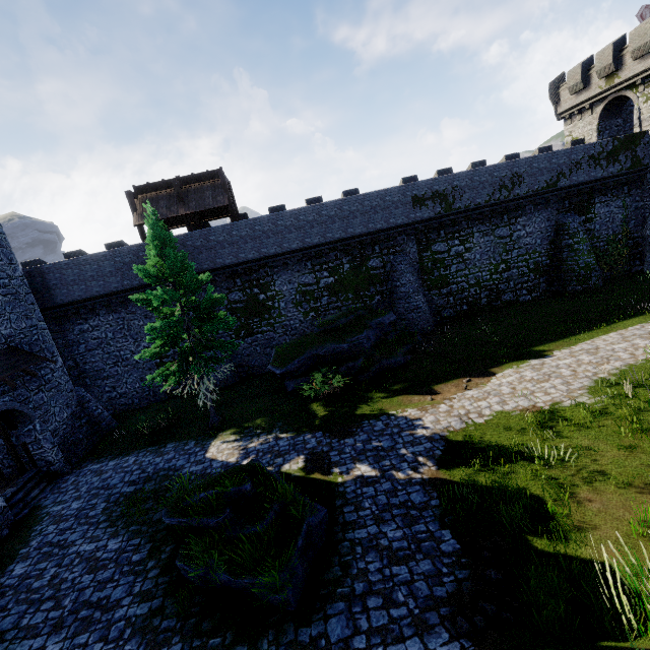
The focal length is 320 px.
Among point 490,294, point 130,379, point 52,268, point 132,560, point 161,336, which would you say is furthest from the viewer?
point 490,294

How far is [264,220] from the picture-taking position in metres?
21.3

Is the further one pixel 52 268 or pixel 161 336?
pixel 52 268

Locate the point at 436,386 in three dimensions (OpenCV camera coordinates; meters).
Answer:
(5.31, 2.93, 15.51)

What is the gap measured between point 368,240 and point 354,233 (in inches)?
43.4

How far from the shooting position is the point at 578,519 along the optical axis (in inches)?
292

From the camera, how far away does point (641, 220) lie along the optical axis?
2561cm

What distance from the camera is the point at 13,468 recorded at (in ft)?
50.1

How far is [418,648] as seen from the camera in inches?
217

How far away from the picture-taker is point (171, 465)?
1387cm

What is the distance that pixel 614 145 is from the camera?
77.2ft

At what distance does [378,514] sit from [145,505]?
28.9 feet

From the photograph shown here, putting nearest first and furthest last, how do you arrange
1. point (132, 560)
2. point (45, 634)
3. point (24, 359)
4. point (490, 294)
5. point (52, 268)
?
point (45, 634), point (132, 560), point (24, 359), point (52, 268), point (490, 294)

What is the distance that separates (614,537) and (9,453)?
2236cm

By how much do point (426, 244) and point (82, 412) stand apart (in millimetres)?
24150

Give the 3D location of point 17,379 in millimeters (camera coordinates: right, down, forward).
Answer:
(-13936, 2465, 14742)

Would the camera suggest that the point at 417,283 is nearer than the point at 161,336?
No

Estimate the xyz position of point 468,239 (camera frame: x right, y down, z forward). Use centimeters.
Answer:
(1061, -634, 2400)

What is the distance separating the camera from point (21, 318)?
1580cm

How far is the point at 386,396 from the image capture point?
15.7 m

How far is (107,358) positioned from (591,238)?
36.9 metres

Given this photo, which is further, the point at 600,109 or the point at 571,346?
the point at 600,109

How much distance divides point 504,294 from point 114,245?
2998 centimetres
